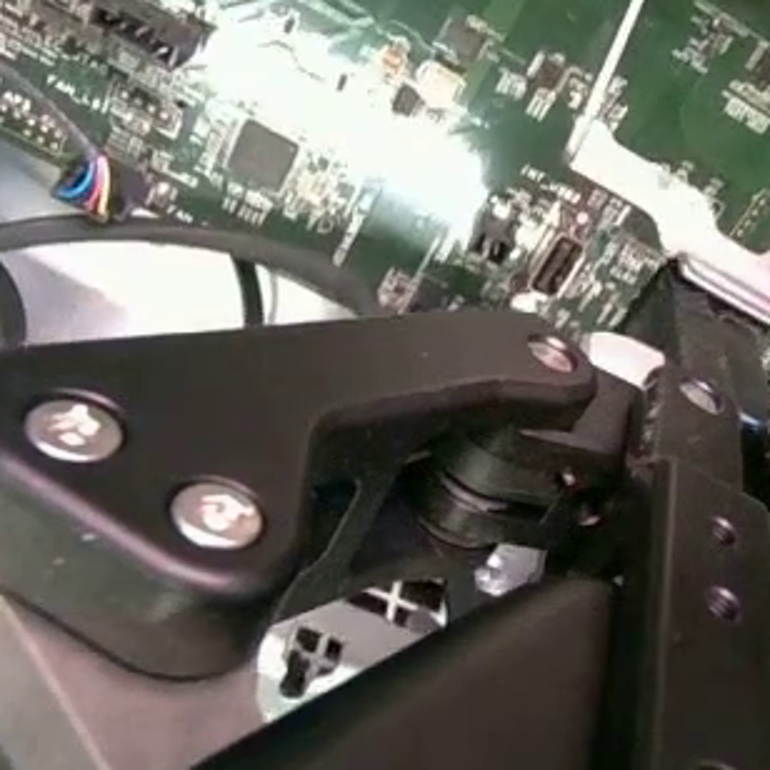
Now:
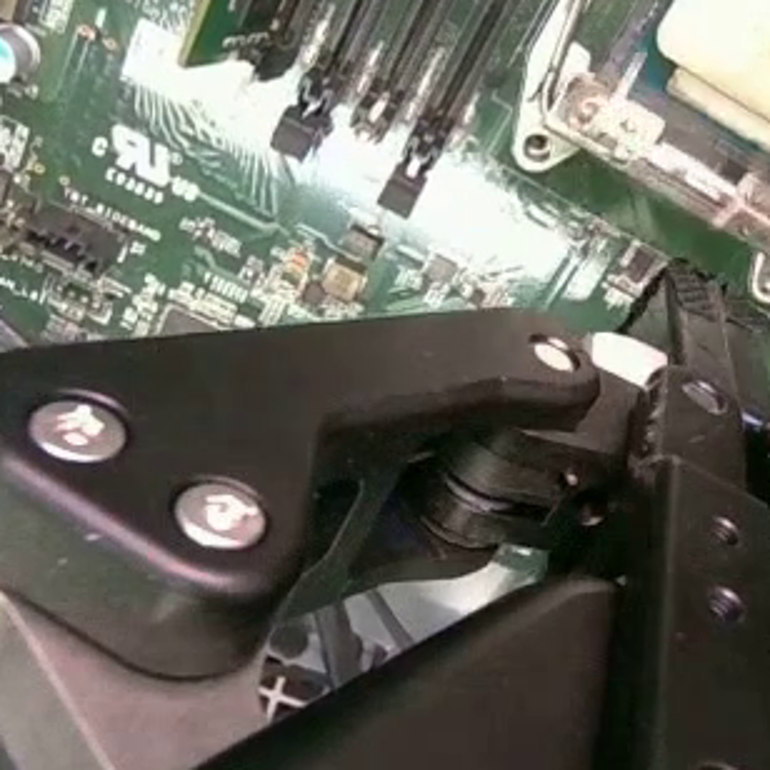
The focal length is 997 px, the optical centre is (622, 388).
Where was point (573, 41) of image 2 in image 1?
out of view
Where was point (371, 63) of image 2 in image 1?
out of view
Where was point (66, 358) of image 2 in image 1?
on the gripper
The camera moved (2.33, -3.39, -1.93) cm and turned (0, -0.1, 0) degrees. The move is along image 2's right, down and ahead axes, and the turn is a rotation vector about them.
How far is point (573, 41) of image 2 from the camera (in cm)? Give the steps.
Same point in image 1: out of view, so can't triangulate
Estimated depth: about 17.9 cm
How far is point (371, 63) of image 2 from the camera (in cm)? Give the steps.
Same point in image 1: out of view, so can't triangulate
Estimated depth: about 17.9 cm
